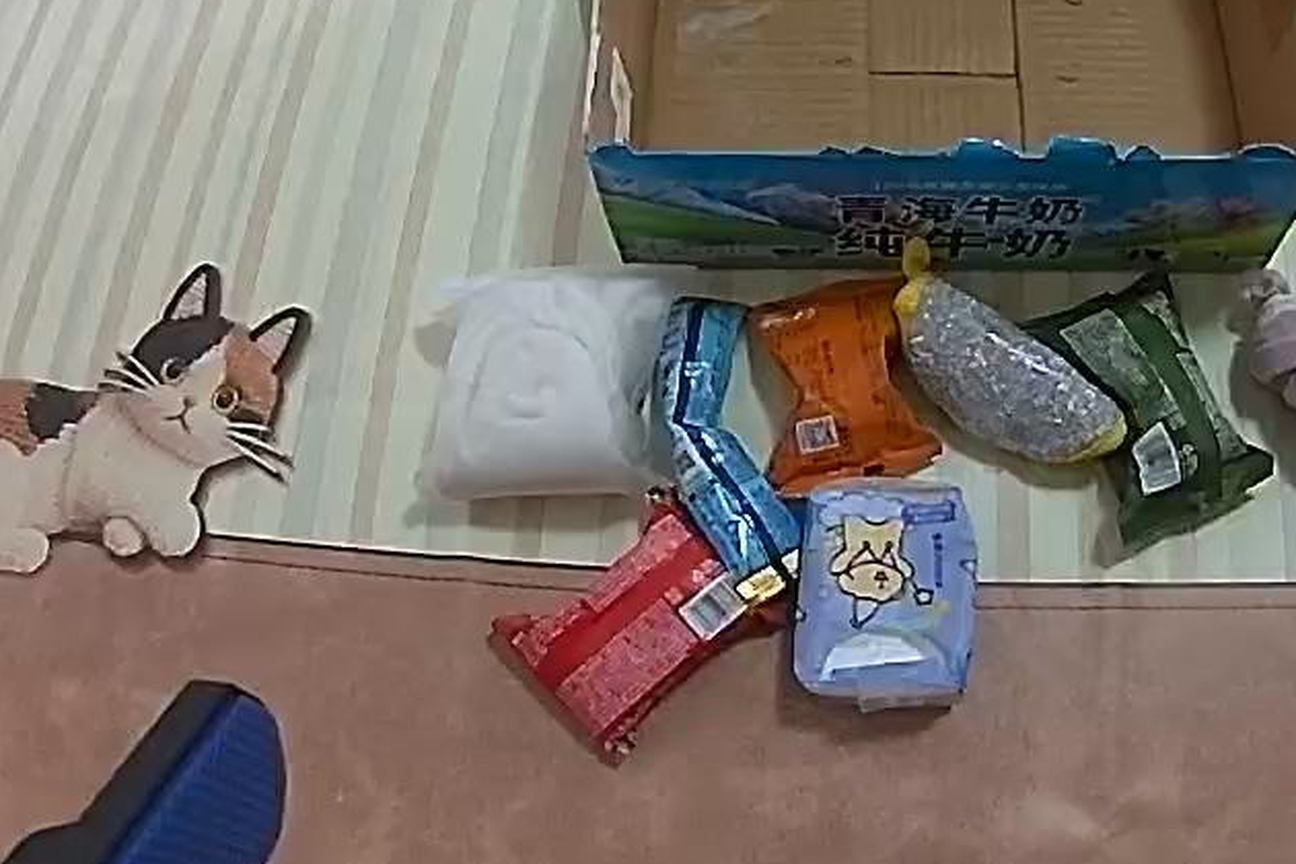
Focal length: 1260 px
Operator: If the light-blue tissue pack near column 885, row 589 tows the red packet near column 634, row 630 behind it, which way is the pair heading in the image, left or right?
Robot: right
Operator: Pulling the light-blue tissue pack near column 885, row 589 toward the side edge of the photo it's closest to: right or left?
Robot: right
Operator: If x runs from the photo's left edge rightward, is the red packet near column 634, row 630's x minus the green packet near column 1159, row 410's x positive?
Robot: no
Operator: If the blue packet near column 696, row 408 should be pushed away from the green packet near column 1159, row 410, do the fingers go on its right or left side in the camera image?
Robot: right
